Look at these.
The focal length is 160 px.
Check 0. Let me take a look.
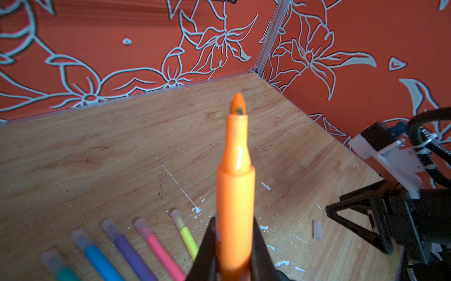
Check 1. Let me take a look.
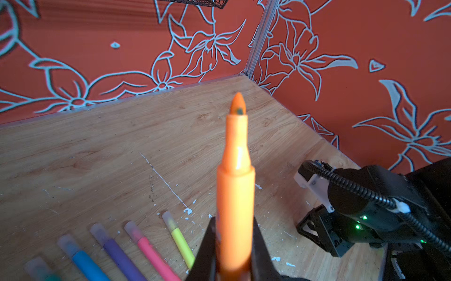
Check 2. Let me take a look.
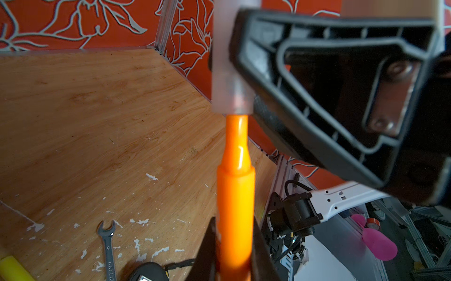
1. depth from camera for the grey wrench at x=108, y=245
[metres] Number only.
0.265
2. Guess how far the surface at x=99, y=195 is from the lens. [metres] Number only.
0.300
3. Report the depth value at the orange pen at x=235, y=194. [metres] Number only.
0.056
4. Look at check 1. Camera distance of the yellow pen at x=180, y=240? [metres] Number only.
0.278
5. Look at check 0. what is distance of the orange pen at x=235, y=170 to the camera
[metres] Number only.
0.057
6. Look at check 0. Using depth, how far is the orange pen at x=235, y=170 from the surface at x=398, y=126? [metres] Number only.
0.270
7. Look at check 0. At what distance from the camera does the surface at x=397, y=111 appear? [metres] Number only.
0.503
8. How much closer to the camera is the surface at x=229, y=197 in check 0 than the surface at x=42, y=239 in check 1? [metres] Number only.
0.184
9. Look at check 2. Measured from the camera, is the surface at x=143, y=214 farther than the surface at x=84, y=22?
No
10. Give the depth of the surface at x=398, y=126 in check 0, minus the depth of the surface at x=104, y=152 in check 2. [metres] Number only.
-0.137
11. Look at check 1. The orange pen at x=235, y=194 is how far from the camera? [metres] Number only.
0.059
